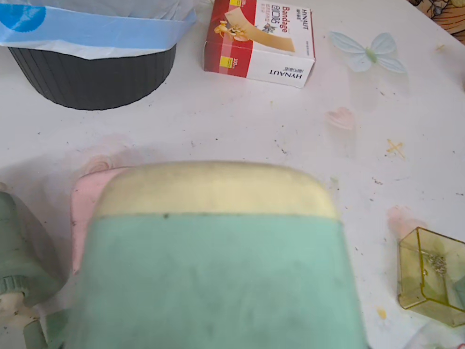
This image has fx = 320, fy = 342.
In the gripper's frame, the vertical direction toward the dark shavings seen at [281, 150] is down.
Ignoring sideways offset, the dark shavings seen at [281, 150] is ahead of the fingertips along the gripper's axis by 24.0cm.
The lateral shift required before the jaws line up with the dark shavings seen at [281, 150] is 7.2cm right.
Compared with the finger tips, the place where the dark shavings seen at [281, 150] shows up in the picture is higher.
